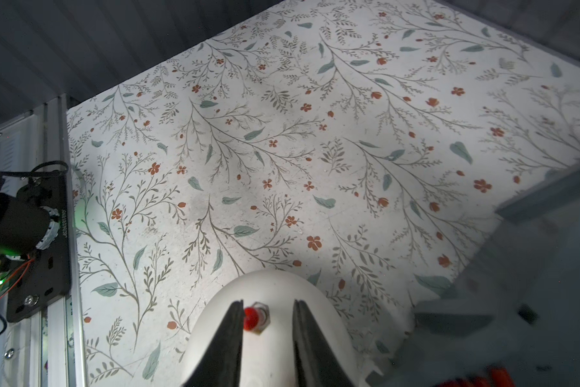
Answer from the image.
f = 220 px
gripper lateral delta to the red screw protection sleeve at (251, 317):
Left by 10 millimetres
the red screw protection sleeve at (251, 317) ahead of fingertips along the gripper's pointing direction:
8 millimetres
